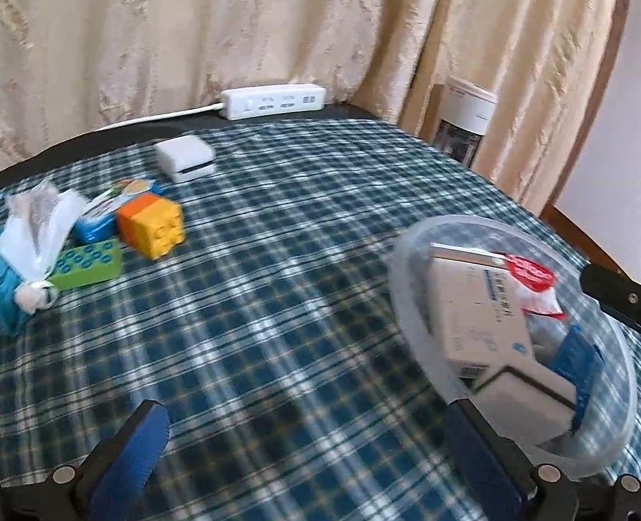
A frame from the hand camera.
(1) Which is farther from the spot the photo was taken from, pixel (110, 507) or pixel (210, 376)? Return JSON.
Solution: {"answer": "pixel (210, 376)"}
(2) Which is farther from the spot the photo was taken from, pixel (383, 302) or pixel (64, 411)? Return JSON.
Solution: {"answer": "pixel (383, 302)"}
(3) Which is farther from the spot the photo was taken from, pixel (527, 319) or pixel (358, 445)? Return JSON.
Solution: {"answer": "pixel (527, 319)"}
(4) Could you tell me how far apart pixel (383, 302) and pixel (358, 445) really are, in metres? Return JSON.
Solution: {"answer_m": 0.104}
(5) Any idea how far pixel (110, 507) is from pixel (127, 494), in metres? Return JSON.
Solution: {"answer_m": 0.009}
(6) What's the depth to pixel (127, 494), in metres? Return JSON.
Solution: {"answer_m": 0.059}
